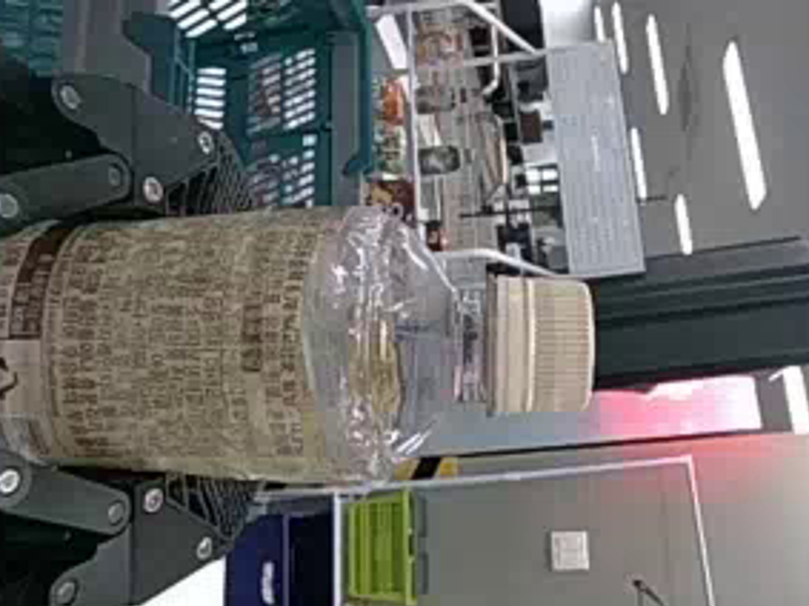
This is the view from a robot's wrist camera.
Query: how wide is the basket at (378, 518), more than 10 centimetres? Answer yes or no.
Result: Yes
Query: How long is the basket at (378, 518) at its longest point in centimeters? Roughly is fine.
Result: 31 centimetres
